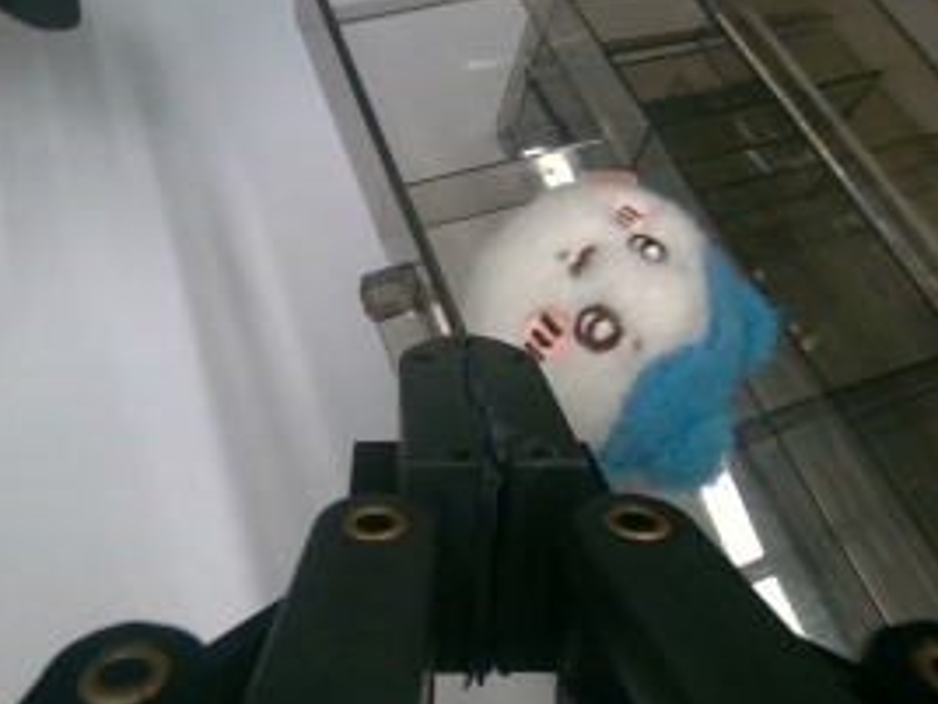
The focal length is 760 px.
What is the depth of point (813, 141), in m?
0.16
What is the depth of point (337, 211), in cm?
26.6
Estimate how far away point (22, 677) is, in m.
0.19
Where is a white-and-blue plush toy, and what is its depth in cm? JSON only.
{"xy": [603, 285], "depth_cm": 13.7}
